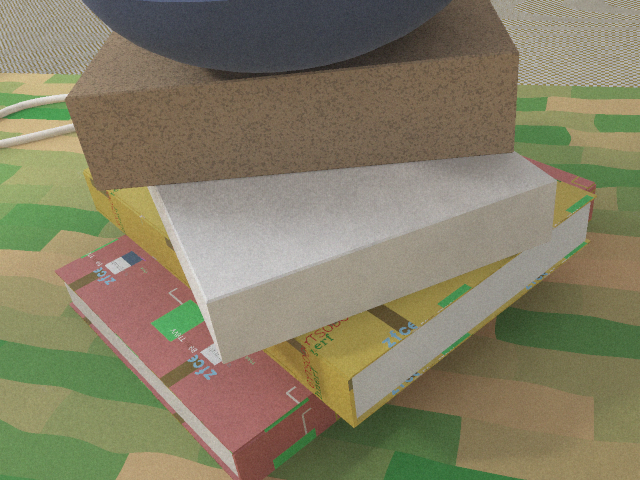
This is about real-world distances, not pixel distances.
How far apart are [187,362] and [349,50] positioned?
0.504 feet

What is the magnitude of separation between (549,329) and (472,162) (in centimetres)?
9.5

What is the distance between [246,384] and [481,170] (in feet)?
0.447

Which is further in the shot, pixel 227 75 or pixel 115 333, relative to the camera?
pixel 115 333

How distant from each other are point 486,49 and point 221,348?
160 mm

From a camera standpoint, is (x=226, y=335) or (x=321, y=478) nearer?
(x=226, y=335)

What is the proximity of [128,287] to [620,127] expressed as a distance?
0.346m

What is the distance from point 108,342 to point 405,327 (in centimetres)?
17.2

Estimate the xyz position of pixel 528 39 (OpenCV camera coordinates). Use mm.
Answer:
(729, -701, 2452)

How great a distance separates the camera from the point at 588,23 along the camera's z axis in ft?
8.220

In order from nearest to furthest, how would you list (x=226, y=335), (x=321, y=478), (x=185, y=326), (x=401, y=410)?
(x=226, y=335)
(x=321, y=478)
(x=401, y=410)
(x=185, y=326)

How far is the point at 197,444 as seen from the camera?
30.8cm

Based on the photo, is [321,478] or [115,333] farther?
[115,333]

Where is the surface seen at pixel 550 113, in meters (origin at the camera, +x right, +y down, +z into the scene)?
(0.169, -0.093, 0.513)

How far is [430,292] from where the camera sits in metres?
0.291

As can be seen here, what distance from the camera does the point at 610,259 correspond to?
1.232 feet

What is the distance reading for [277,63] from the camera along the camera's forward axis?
10.17 inches

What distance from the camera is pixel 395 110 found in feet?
0.975

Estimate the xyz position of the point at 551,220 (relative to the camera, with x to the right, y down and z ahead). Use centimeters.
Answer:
(9.9, -0.8, 30.1)

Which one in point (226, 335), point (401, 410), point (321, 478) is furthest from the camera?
point (401, 410)

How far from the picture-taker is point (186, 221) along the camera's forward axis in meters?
0.295

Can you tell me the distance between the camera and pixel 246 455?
0.276 meters

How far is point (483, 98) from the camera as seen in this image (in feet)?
0.963
